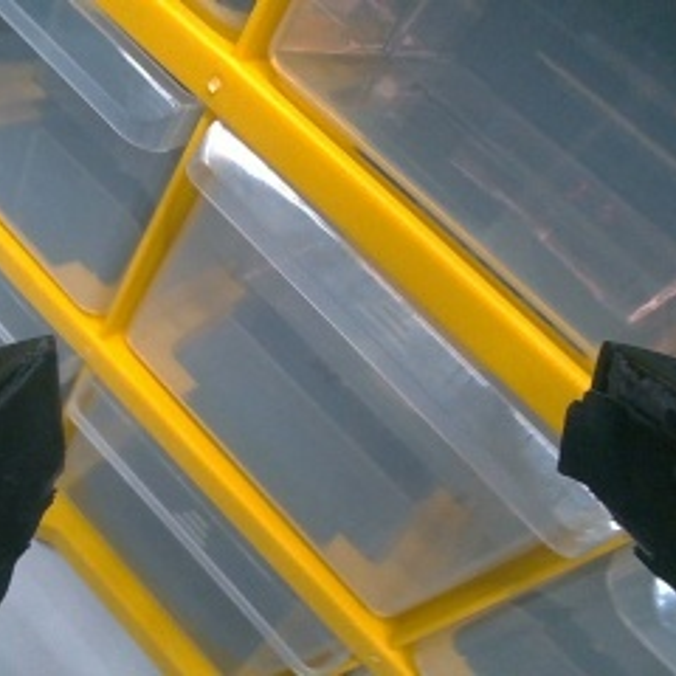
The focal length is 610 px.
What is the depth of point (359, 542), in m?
0.164
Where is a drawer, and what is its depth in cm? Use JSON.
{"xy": [401, 460], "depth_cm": 14.5}
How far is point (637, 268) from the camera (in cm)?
10.8
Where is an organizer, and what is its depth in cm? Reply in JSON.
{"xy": [243, 615], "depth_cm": 20.2}
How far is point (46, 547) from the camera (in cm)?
26.0
